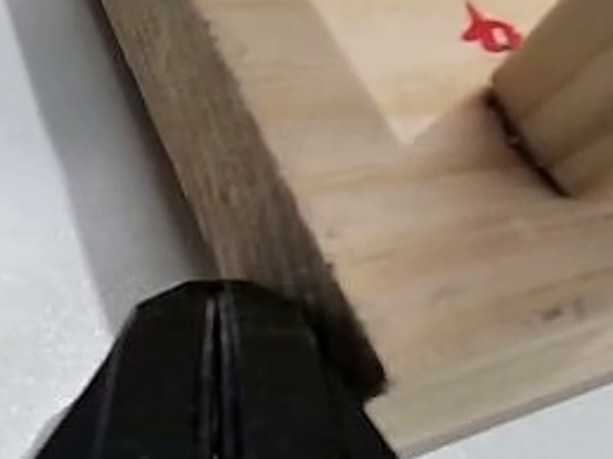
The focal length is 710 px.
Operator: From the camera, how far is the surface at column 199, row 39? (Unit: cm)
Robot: 10.0 cm
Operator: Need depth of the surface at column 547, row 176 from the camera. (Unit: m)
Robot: 0.100 m
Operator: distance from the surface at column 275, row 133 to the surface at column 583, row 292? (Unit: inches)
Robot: 1.6 in
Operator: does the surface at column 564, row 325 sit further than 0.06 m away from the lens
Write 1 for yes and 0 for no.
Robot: 1
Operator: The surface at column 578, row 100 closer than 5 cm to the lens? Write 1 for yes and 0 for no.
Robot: 0
